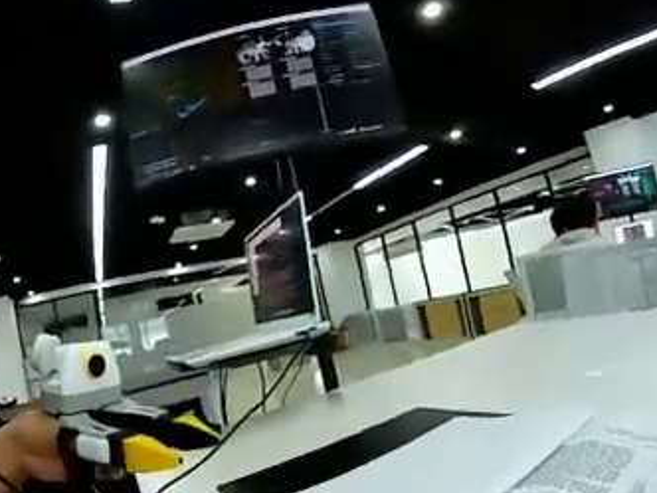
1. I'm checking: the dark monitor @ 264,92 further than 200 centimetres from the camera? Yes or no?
No
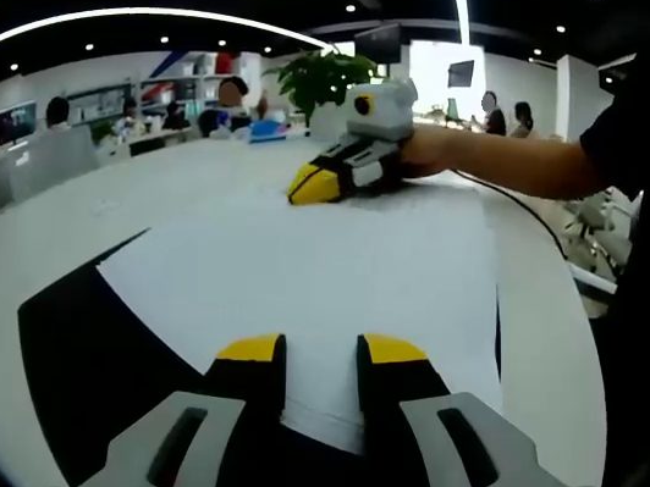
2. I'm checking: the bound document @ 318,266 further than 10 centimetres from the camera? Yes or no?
Yes
